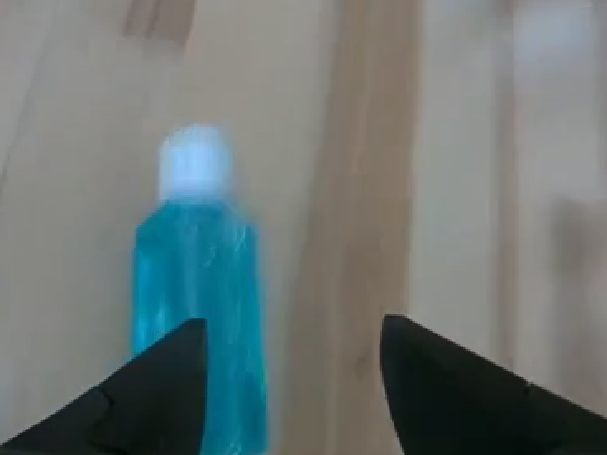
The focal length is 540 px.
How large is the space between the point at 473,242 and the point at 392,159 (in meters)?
0.043

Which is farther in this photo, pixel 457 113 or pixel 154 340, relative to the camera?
pixel 457 113

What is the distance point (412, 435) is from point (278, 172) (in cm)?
11.0

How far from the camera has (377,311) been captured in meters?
0.181

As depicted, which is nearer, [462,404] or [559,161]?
[462,404]

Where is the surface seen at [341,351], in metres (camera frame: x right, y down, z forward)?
(0.012, 0.040, 0.172)

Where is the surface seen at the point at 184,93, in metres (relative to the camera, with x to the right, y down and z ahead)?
(-0.041, -0.046, 0.181)

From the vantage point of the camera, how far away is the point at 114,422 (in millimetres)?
61

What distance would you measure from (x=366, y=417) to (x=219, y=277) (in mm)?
66

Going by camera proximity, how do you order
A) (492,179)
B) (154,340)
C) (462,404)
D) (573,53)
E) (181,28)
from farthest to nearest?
1. (573,53)
2. (492,179)
3. (181,28)
4. (154,340)
5. (462,404)

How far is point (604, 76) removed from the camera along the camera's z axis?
25.8cm

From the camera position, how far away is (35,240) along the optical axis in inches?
5.88

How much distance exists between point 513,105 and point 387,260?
9.6cm

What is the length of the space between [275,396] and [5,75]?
13.1cm

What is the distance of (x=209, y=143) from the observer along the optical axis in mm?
171

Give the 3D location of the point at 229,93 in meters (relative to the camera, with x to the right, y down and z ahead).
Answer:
(-0.026, -0.047, 0.187)

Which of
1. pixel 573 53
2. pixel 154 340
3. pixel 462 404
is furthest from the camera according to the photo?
pixel 573 53

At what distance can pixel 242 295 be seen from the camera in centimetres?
15.2

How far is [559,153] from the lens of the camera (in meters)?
0.233

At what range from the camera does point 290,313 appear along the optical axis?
17.0cm

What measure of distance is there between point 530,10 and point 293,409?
209 millimetres

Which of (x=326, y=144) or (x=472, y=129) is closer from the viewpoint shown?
(x=326, y=144)

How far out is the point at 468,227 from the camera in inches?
8.07
